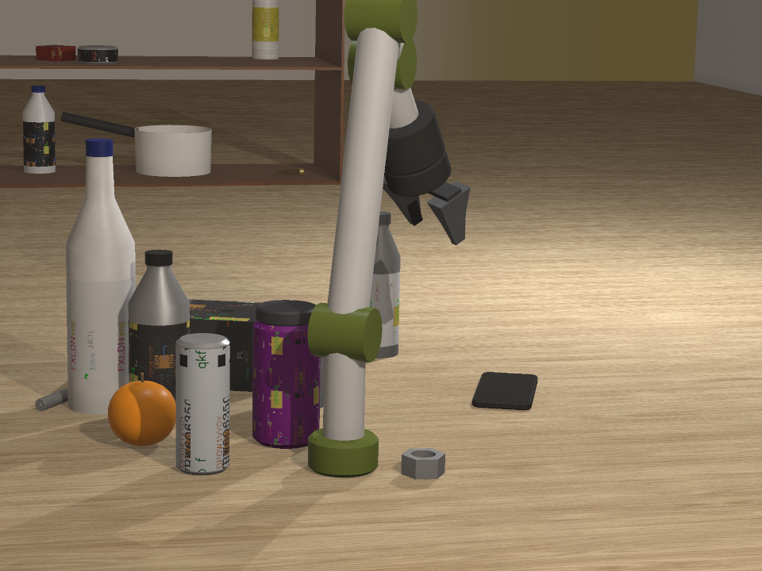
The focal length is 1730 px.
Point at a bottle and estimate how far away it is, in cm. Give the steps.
Pixel: (98, 289)
Edges: (100, 139), (100, 414)
Span in the image = 414 - 139 = 275 px
True span ~ 30.4 cm
Distance from the camera = focal length * true span / span in the image = 1730 * 30.4 / 275 = 191.2 cm
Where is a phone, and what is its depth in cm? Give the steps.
Pixel: (506, 391)
Edges: (476, 389), (534, 392)
Span in the image = sqrt((534 - 476)**2 + (392 - 389)**2) = 58 px
True span ~ 6.8 cm
Distance from the camera = focal length * true span / span in the image = 1730 * 6.8 / 58 = 202.8 cm
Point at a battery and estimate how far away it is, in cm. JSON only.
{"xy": [51, 400], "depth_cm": 193.4}
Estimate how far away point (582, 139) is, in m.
4.714
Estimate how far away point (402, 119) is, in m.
1.852
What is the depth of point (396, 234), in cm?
313.2
